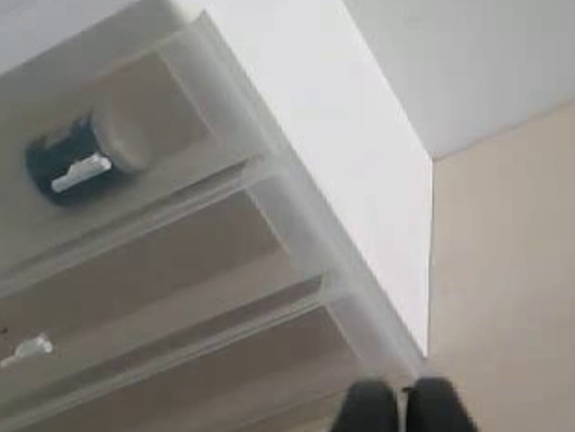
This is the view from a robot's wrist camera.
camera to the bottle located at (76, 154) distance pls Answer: Roughly 17.6 in.
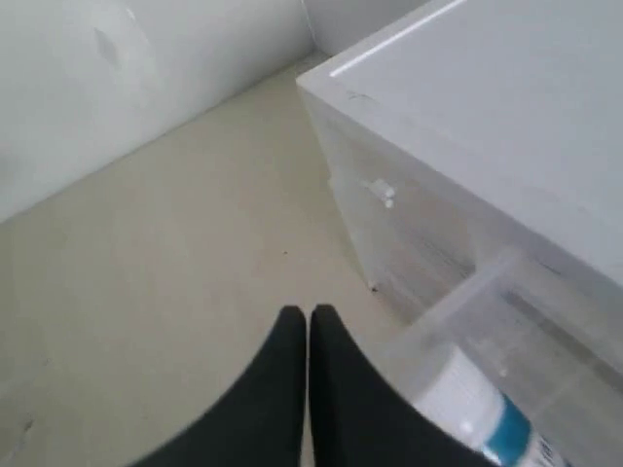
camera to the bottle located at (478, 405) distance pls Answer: Roughly 6.4 in.
